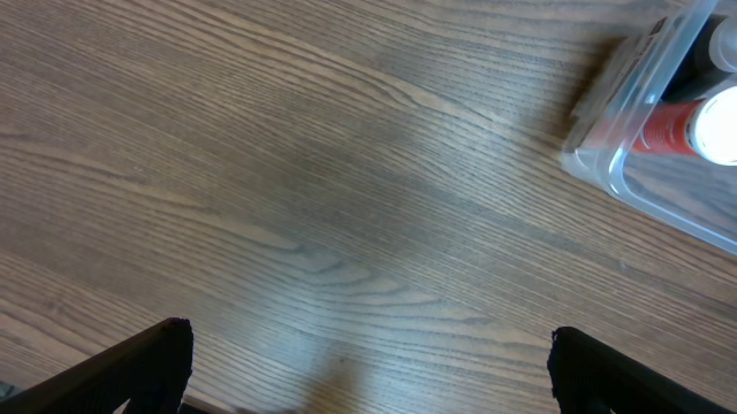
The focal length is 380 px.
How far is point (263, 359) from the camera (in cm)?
35.9
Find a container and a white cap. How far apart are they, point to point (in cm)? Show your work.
Container: at (679, 185), depth ~ 30.0 cm
White cap: at (712, 139), depth ~ 16.4 cm
Offset across the image ~ 10.0 cm
Depth offset = 30.0 - 16.4 = 13.6 cm
Distance = sqrt(offset across the image**2 + depth offset**2) = sqrt(10.0**2 + 13.6**2) = 16.9 cm
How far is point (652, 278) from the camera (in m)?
0.316
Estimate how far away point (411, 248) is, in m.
0.326
